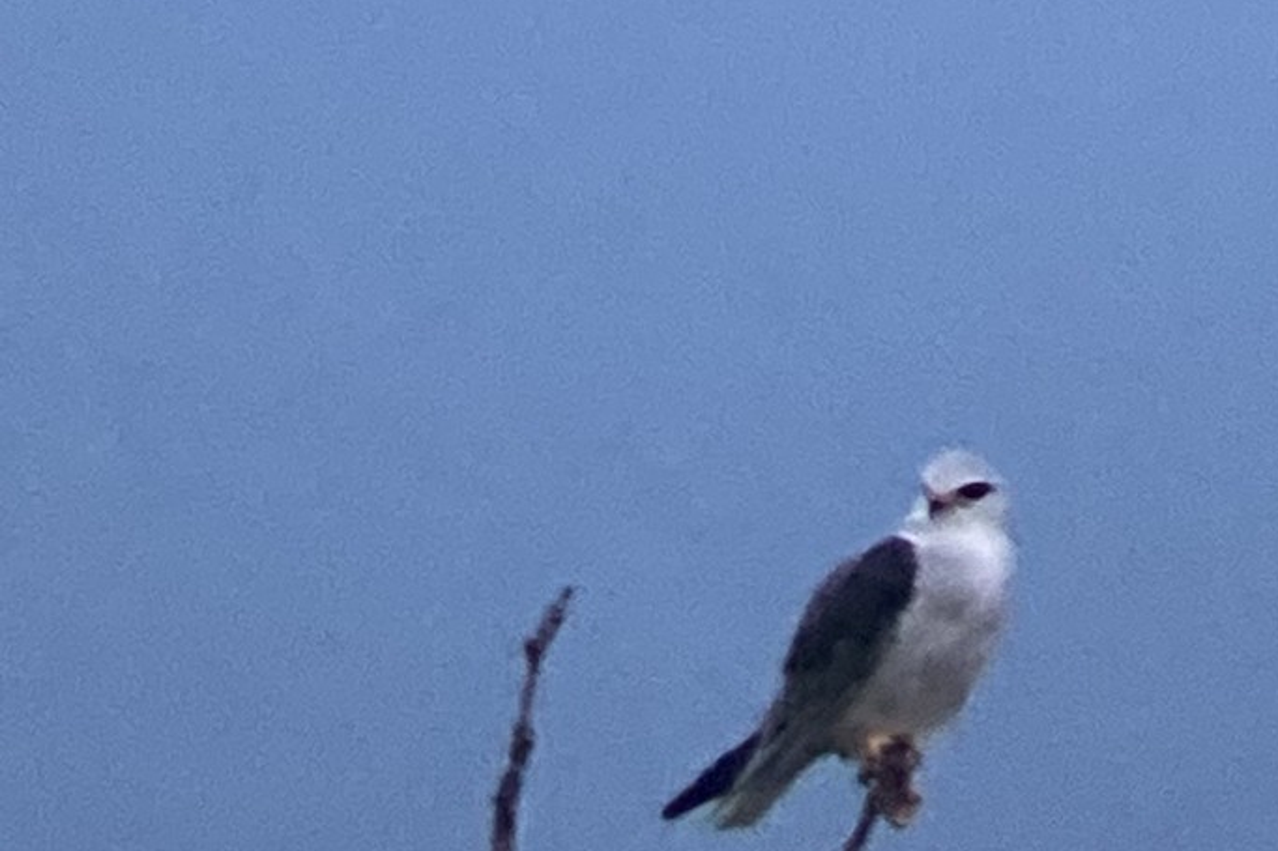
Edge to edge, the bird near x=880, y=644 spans 0.12 m.
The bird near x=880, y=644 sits 2.74 m from the camera.
